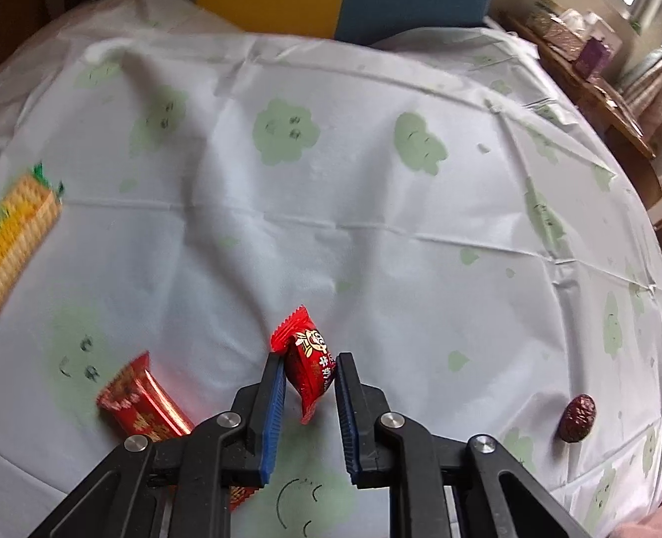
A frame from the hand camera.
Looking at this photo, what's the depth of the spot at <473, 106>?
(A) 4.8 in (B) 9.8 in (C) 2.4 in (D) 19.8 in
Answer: B
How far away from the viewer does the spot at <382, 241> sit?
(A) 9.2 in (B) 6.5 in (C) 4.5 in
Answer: B
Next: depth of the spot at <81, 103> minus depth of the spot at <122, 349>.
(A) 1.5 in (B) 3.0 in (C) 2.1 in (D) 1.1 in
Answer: C
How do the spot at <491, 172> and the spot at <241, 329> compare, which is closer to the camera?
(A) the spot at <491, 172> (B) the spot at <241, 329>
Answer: B
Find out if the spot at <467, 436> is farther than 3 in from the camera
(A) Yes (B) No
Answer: A
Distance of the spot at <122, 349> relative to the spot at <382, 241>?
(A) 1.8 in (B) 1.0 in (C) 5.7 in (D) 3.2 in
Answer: C
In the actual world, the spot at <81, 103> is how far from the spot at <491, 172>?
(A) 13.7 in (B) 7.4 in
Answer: A
